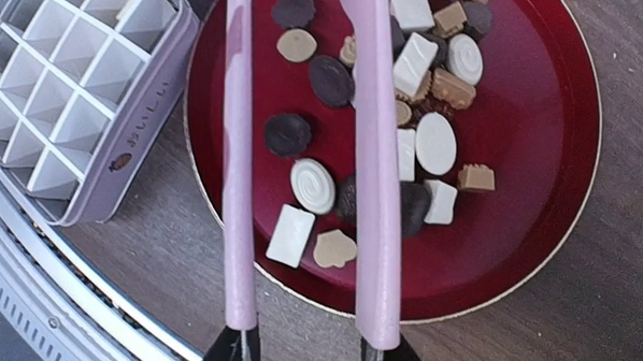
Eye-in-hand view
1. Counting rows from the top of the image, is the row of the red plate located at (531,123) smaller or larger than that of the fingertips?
Smaller.
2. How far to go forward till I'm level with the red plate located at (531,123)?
6.2 inches.
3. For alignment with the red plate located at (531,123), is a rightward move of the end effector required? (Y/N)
Y.
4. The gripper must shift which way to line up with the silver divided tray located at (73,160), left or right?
Left.
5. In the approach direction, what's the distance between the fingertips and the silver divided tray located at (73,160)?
5.0 inches.
